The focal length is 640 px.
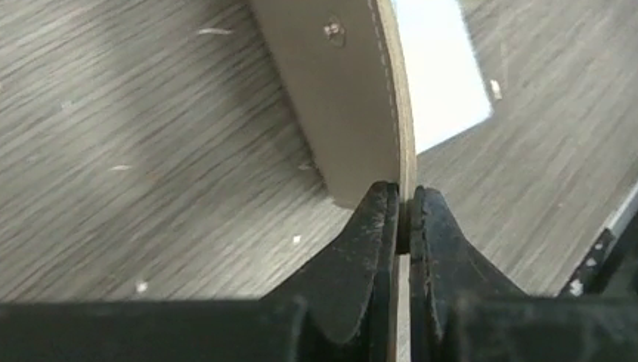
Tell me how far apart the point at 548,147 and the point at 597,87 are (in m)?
0.051

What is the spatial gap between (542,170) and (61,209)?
0.638 feet

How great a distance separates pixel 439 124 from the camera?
0.684ft

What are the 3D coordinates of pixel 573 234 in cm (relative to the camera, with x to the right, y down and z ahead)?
(12.0, 2.5, 28.8)

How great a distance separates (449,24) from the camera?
20.8 cm

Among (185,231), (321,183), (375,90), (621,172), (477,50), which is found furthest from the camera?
(621,172)

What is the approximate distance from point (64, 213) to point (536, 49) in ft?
0.666

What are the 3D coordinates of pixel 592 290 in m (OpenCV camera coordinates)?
(0.129, 0.052, 0.290)

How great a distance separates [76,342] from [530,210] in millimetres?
259

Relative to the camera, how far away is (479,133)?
10.08 inches

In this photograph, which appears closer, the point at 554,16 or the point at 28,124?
the point at 28,124

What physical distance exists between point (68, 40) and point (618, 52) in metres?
0.260

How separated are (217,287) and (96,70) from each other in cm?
7.1

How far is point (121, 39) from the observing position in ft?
0.602

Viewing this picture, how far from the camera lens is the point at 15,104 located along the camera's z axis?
171mm

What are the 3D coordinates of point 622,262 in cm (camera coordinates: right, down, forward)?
(14.7, 4.0, 29.4)

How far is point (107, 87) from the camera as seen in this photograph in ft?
0.596

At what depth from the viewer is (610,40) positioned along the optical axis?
307 mm

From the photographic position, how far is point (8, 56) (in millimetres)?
170

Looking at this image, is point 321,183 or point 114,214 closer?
point 114,214

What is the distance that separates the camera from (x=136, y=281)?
0.612ft

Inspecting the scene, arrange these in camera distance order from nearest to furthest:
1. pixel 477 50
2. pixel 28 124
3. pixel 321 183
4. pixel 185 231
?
1. pixel 28 124
2. pixel 185 231
3. pixel 321 183
4. pixel 477 50

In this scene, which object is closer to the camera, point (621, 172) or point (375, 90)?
point (375, 90)
